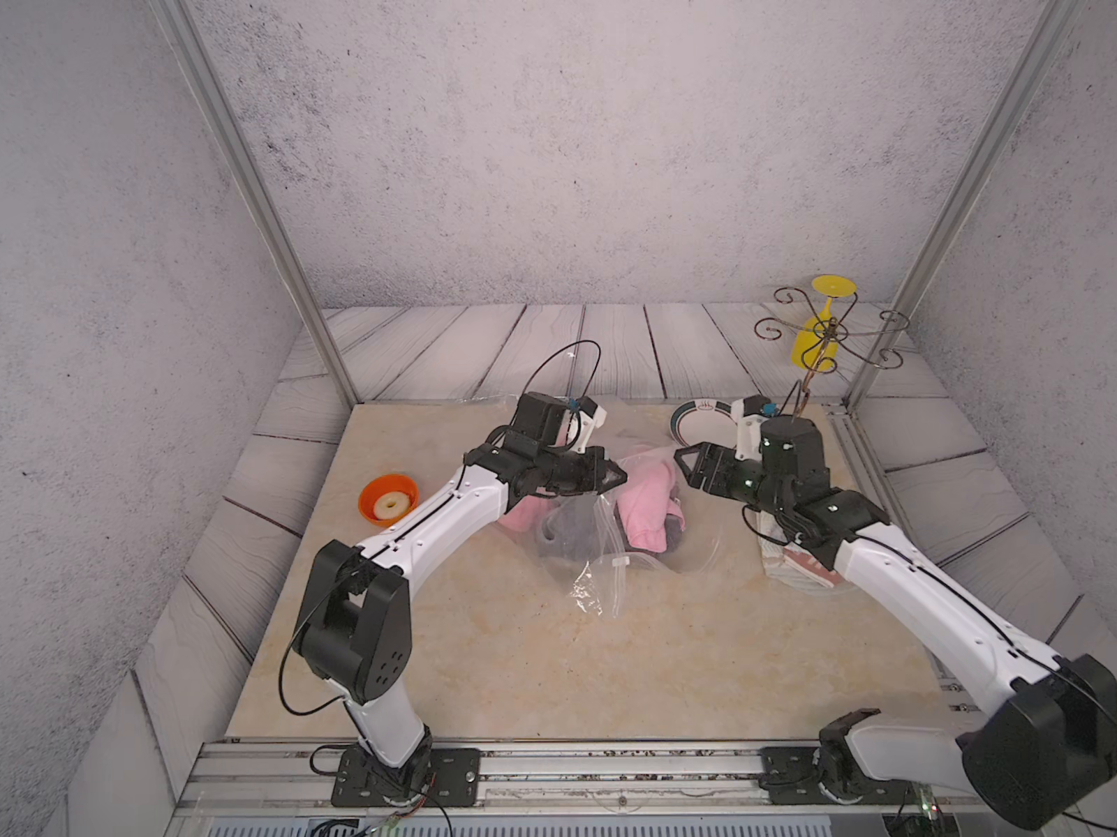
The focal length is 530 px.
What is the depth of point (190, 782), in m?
0.75
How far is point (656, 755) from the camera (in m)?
0.77
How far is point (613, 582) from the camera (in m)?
0.81
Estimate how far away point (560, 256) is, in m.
1.00
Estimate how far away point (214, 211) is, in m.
0.81
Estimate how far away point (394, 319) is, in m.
1.11
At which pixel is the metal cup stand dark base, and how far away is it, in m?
(831, 332), 0.903 m
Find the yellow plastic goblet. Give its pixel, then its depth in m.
(817, 346), 0.899 m
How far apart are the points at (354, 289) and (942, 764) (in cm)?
114.1
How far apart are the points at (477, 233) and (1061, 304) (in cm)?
90.8
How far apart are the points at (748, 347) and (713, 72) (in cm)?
54.7
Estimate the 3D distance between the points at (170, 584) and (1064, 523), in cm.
122.8
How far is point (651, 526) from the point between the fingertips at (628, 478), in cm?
10.2
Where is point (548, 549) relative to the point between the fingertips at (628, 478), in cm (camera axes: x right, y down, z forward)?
-12.8, 11.9, 4.2
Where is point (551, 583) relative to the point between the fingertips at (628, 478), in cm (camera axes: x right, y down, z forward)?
-12.2, 16.6, 0.7
